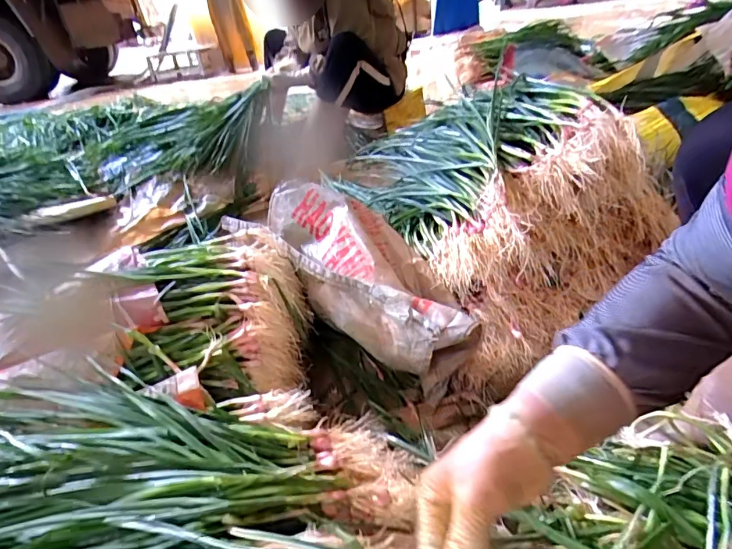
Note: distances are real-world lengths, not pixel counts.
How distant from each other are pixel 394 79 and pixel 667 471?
1.692 m

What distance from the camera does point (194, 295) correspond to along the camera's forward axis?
678 millimetres

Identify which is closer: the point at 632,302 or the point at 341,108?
the point at 632,302

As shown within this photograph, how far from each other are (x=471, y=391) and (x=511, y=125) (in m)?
0.438

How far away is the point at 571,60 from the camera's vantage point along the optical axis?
212.0cm

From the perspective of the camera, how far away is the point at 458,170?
2.476 feet

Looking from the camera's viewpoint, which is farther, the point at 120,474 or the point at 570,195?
the point at 570,195

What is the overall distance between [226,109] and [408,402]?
1.311 metres

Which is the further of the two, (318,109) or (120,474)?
(318,109)

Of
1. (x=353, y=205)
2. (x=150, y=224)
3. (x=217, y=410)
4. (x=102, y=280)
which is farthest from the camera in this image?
(x=150, y=224)

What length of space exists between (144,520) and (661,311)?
47.0 centimetres

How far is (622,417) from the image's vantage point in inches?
12.23

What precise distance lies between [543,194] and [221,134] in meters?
1.292

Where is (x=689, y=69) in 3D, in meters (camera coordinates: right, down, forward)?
(1.274, -0.807, 1.749)

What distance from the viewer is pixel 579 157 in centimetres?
58.0

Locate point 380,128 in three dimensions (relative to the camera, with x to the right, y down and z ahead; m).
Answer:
(0.063, -0.641, 1.949)

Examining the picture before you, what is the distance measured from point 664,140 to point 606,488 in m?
1.426

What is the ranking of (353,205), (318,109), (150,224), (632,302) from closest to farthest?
(632,302) → (353,205) → (150,224) → (318,109)

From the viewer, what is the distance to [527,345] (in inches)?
25.59

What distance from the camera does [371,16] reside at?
1566 mm

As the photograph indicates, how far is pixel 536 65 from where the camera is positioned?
202.3cm

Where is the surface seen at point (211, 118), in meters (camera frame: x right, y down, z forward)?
(-0.548, -0.551, 1.575)

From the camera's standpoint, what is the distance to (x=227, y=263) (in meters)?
0.717
